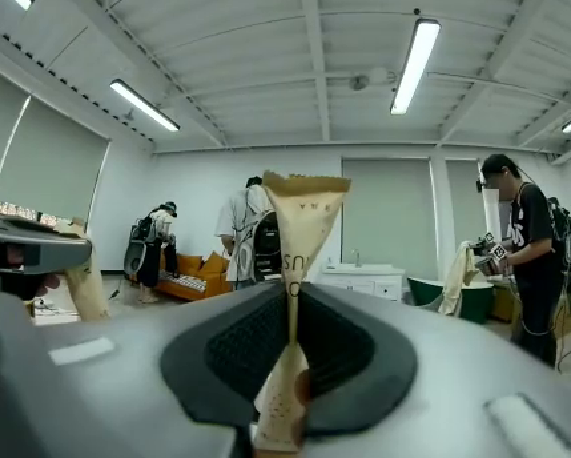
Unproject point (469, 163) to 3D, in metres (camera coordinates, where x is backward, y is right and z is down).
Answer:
(-2.490, 3.063, -0.939)

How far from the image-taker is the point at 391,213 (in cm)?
283.8

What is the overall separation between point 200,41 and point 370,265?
11.194 ft

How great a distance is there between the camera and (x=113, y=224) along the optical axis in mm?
3267

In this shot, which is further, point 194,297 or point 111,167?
point 111,167

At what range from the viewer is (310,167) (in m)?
3.071

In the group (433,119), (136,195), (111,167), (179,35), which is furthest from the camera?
(136,195)

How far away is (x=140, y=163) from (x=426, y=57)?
494.7 centimetres

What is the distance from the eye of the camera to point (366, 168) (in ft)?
9.631

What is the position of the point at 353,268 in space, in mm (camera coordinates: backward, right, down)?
(-2569, 868, 527)

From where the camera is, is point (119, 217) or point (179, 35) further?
point (119, 217)

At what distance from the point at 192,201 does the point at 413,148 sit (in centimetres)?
396.8

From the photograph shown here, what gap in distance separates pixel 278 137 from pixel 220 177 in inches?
50.21

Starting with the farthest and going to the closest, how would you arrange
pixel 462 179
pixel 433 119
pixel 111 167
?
pixel 111 167
pixel 462 179
pixel 433 119

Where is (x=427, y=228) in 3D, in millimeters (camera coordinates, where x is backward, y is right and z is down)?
(-2718, 2166, 73)

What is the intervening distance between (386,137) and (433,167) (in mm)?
928

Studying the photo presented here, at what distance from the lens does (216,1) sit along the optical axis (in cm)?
91.6

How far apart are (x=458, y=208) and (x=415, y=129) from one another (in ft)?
4.635

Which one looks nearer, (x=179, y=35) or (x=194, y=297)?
(x=179, y=35)

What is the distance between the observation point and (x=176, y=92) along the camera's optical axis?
6.616ft

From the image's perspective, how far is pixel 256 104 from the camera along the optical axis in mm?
2332

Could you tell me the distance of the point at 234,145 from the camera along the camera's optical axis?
10.624ft

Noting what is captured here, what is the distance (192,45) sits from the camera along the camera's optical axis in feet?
4.479
